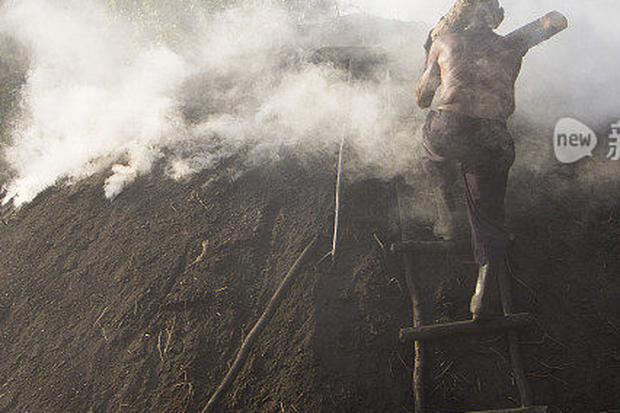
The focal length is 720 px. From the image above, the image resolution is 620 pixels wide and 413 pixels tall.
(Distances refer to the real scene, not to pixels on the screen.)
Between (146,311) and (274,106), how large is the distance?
213 cm

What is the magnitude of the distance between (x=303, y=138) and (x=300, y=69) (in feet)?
3.41

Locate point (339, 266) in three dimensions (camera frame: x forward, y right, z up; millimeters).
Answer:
(4433, 179, -360)

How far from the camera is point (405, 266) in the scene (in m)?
4.33

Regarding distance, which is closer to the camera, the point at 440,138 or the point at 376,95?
the point at 440,138

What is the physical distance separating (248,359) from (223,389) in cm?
22

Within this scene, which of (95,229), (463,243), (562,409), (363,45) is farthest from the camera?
(363,45)

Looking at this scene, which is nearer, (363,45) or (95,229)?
(95,229)

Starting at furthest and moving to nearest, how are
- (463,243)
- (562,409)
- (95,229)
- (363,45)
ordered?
(363,45) → (95,229) → (463,243) → (562,409)

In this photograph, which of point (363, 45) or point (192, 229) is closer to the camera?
point (192, 229)

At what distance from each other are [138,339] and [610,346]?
8.79 feet

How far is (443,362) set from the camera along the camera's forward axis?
12.7ft

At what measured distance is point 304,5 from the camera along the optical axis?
11.1 metres

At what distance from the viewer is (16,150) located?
7.82 meters

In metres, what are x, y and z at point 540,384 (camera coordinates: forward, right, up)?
(3.81, 1.18, -0.90)

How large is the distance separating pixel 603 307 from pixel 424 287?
1019 mm

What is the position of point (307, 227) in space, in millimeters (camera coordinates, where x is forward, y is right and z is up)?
(4721, -17, -132)

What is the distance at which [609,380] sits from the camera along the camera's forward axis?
12.7 feet

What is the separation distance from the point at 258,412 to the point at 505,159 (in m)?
1.91

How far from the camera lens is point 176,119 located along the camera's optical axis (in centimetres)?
610

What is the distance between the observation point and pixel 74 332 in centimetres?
463

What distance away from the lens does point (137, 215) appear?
17.6 ft

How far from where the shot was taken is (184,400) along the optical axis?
3.97 meters
